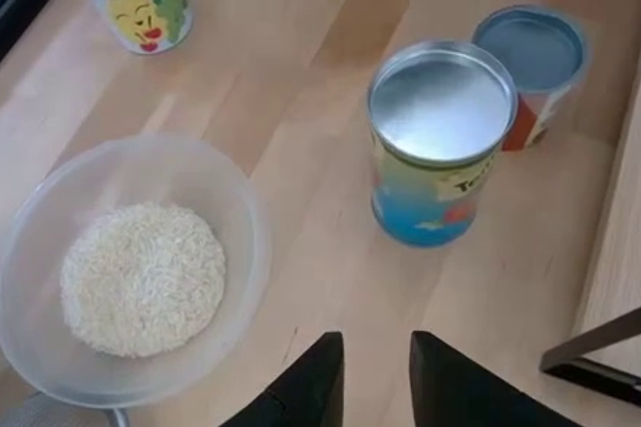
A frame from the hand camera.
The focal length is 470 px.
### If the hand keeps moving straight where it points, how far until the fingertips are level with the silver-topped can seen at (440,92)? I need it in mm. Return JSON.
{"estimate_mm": 137}

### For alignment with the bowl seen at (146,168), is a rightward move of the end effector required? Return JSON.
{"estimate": false}

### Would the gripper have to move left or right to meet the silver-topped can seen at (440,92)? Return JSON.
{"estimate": "right"}

